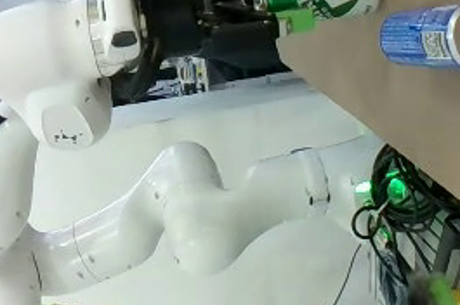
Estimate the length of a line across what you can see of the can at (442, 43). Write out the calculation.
True size ≈ 4.6 cm
Opposite edges: (442, 7), (442, 66)
Size in the image = 66 − 7 = 59 px
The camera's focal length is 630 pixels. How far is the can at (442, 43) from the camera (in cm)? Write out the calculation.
Depth = focal length × true size ÷ size in the image = 630 × 4.6 ÷ 59 = 49.1 cm
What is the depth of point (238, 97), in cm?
200.4
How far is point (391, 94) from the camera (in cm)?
68.9
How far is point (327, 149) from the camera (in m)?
1.023
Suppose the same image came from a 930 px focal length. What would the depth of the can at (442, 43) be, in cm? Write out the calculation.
Depth = focal length × true size ÷ size in the image = 930 × 4.6 ÷ 59 = 72.5 cm
